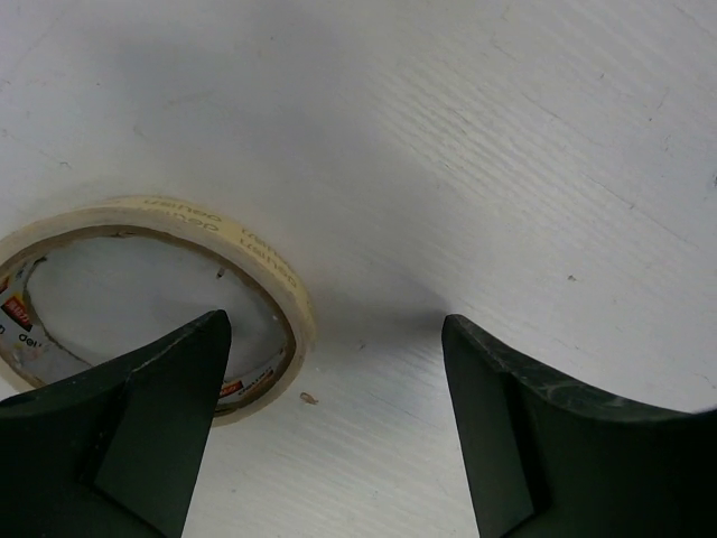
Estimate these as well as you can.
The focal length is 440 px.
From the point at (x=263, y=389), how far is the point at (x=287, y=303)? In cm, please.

3.3 cm.

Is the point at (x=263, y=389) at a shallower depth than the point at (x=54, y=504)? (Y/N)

N.

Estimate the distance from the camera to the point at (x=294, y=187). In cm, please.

13.6 cm.

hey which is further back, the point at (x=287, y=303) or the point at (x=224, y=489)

The point at (x=224, y=489).

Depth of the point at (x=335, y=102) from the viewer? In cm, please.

12.7 cm.

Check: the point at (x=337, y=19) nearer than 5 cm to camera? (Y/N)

N.

